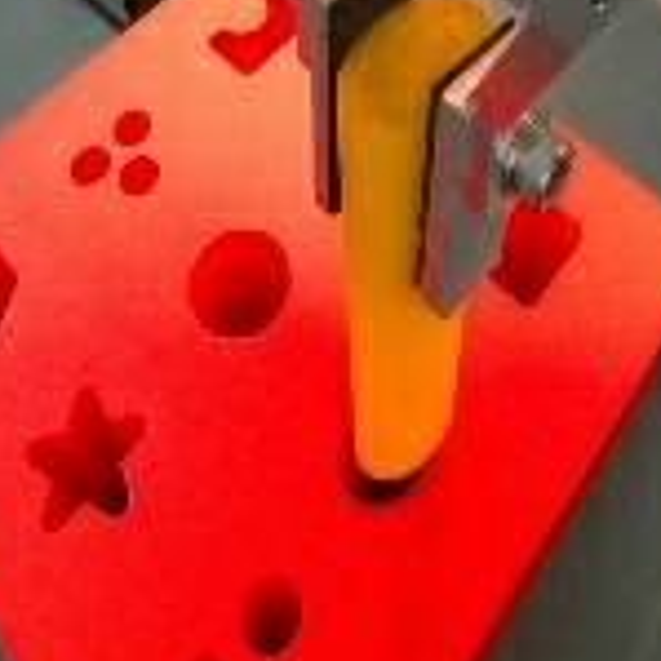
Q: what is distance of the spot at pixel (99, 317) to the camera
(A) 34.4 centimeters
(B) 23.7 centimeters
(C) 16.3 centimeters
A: (B) 23.7 centimeters
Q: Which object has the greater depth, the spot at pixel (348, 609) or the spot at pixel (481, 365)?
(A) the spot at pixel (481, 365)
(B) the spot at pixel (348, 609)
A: (A) the spot at pixel (481, 365)
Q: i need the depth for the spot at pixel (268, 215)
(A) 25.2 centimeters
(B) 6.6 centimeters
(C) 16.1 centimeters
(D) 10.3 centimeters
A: (A) 25.2 centimeters
